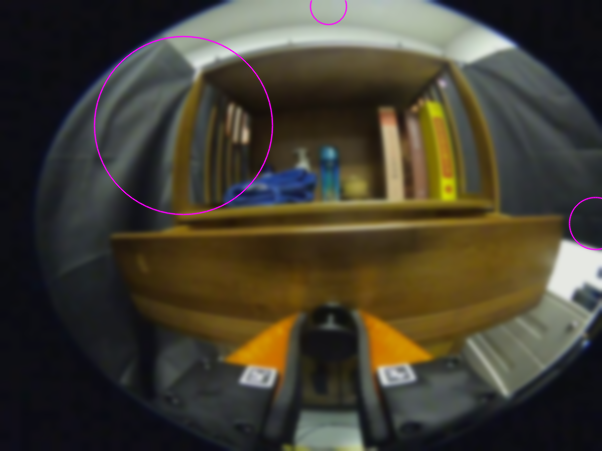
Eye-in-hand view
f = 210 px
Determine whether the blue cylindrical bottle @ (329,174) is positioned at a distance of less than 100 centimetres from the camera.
Yes
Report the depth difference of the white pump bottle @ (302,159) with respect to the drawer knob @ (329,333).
51.8 centimetres
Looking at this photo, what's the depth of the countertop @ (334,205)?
29.4 centimetres
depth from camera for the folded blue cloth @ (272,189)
41.2 centimetres
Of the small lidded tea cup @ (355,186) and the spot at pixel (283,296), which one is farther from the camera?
The small lidded tea cup @ (355,186)
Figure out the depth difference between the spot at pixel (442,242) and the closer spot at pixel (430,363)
8.1 centimetres
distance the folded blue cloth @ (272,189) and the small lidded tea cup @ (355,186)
26.2 centimetres
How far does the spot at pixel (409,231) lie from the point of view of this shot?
14.0 centimetres
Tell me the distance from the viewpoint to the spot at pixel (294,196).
43.6 centimetres
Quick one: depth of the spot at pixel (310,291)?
15.9 centimetres
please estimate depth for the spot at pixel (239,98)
51.8 centimetres
